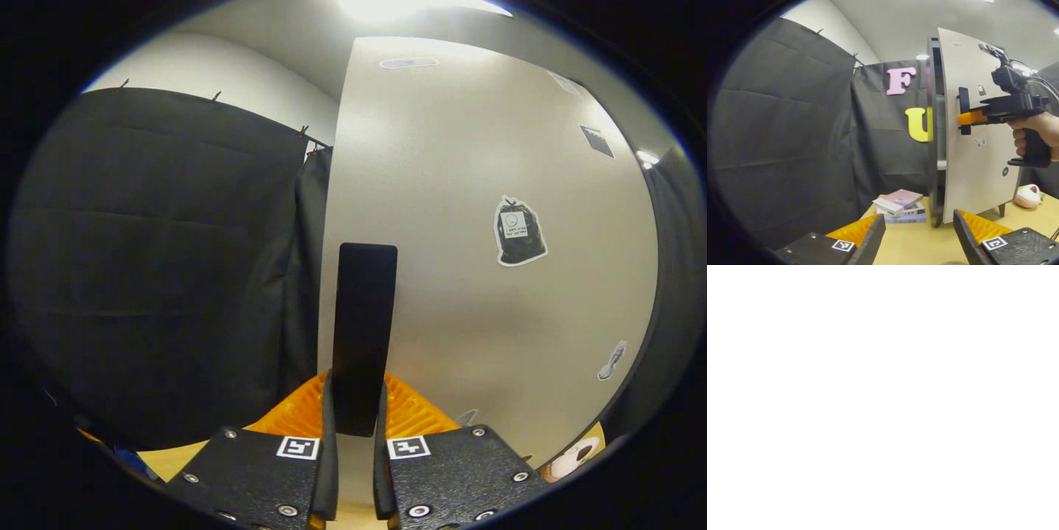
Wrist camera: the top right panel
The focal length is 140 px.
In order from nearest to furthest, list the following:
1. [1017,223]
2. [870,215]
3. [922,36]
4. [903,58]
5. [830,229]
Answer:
[1017,223] → [870,215] → [830,229] → [922,36] → [903,58]

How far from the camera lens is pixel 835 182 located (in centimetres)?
99.1

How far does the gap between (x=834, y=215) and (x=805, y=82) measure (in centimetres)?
110.6

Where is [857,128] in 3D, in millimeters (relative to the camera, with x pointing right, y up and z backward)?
(-232, 41, -1244)

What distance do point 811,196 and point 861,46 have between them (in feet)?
8.661

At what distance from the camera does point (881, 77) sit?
1.339 metres

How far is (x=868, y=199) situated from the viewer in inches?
44.64

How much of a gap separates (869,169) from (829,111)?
2.070 feet

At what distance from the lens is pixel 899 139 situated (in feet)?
3.756

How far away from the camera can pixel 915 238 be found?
0.432 meters

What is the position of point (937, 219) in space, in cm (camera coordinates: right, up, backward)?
(23.6, -47.5, -50.8)

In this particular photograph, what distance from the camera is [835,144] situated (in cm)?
107.6

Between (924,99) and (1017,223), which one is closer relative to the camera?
(1017,223)

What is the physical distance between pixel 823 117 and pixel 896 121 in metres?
0.605

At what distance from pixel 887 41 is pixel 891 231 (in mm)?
3172

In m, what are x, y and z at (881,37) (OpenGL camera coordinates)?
(-0.165, 2.118, -2.190)

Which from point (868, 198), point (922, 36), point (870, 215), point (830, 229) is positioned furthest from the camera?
point (922, 36)

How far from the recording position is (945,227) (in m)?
0.478

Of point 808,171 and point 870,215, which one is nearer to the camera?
point 870,215

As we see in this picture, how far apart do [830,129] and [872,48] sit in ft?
8.294

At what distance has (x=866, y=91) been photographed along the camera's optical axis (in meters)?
1.313

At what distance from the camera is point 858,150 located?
1200 mm

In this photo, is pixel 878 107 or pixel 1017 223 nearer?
pixel 1017 223
